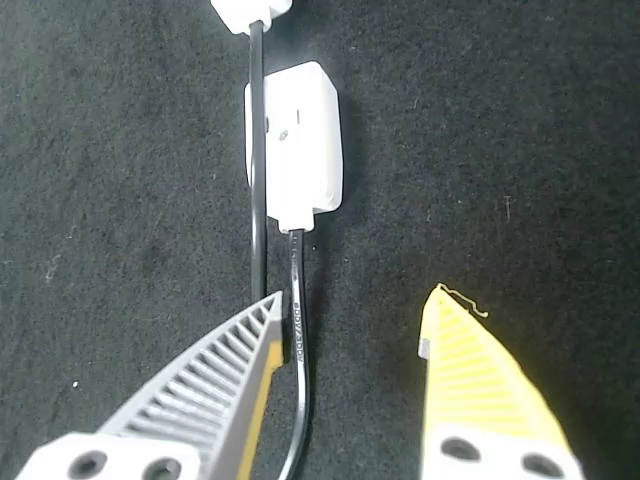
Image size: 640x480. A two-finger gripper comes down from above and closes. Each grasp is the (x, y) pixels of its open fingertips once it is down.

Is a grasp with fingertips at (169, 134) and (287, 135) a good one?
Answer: No

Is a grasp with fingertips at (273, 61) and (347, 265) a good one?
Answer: Yes

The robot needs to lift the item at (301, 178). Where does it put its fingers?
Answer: [[244, 146], [362, 187]]

